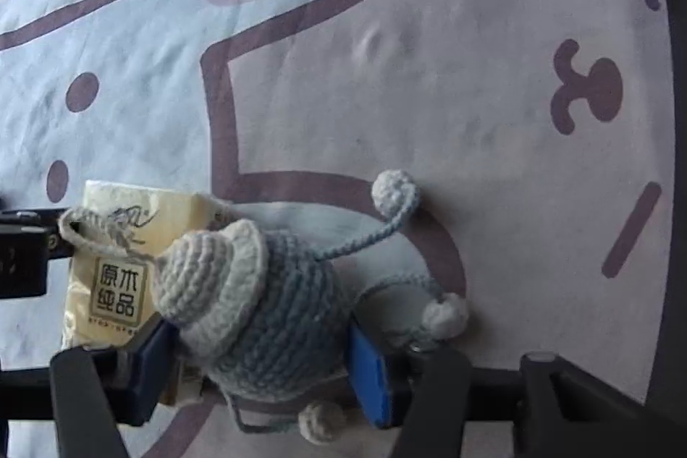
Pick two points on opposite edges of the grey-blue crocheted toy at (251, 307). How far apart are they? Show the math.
Real size ~ 4.6 cm
Edges: (241, 219), (262, 400)
Apparent size = sqrt((262 - 241)**2 + (400 - 219)**2) = 182 px
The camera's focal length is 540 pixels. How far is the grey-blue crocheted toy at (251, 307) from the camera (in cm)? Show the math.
Distance = focal length * real size / apparent size = 540 * 4.6 / 182 = 13.6 cm
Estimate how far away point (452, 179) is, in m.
0.174
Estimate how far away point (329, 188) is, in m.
0.189
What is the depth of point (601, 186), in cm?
15.4
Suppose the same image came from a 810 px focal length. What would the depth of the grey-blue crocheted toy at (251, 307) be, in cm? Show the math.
Distance = focal length * real size / apparent size = 810 * 4.6 / 182 = 20.5 cm
